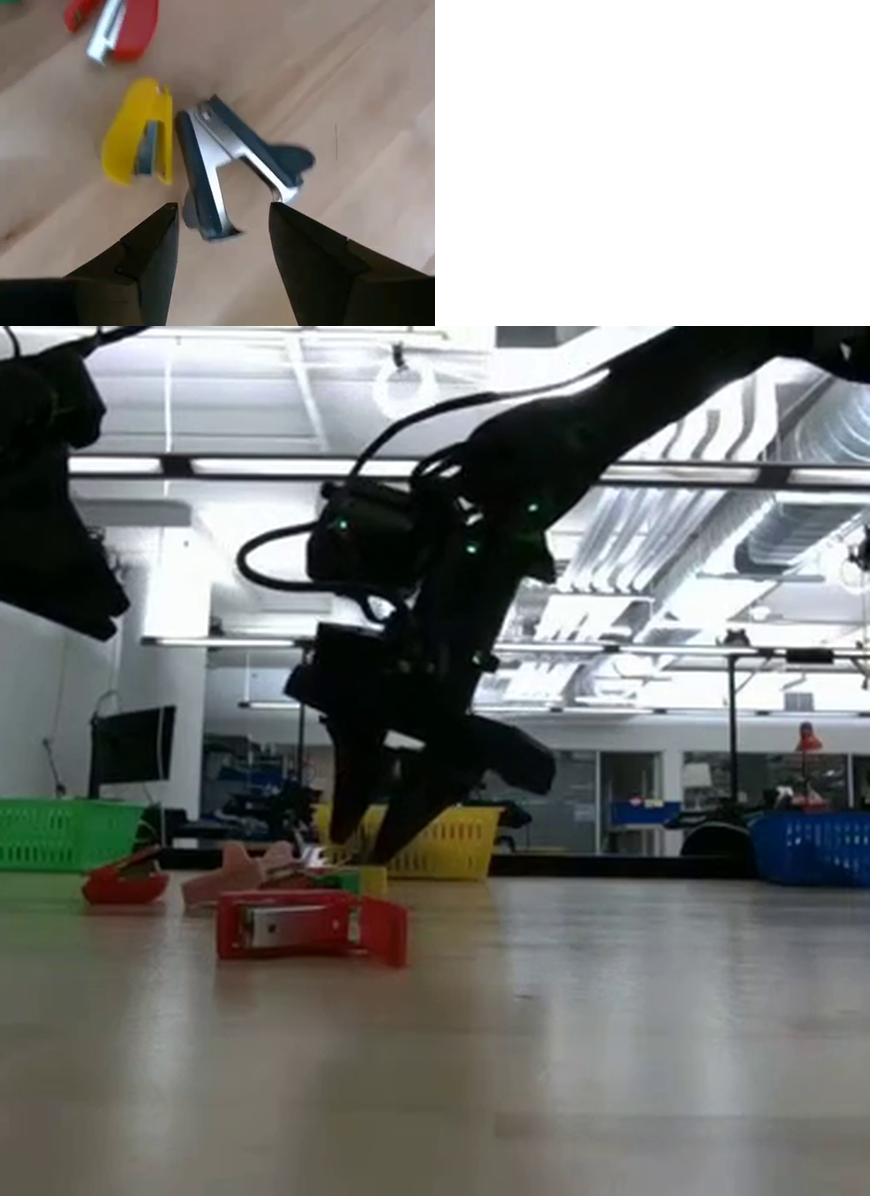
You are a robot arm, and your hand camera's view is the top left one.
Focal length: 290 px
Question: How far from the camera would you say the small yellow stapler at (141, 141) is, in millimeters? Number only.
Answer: 103

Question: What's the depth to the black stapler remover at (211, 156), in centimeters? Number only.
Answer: 11.2

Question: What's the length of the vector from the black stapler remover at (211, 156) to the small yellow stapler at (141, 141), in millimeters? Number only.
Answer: 27

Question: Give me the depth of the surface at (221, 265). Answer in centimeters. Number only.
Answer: 13.9

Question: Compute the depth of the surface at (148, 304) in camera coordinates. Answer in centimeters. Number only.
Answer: 6.6

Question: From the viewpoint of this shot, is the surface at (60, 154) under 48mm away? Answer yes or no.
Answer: no

